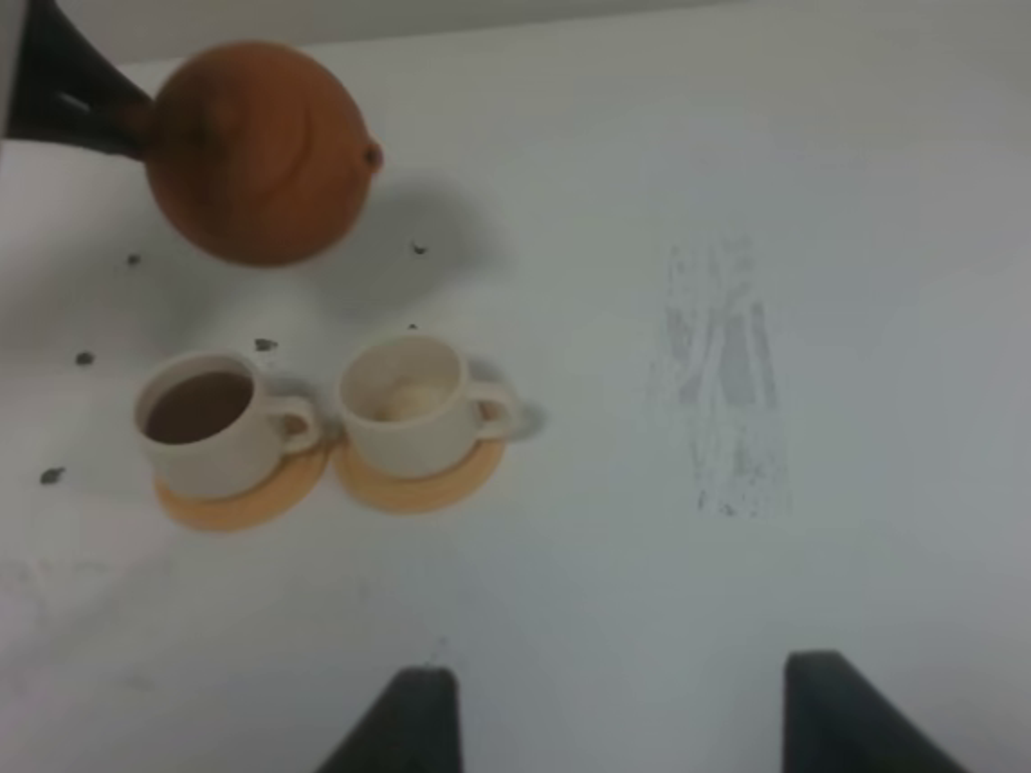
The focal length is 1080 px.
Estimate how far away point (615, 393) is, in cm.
33.8
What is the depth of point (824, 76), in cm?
45.3
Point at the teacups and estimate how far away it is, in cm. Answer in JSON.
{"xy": [204, 424], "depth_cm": 32.4}
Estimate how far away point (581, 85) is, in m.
0.469
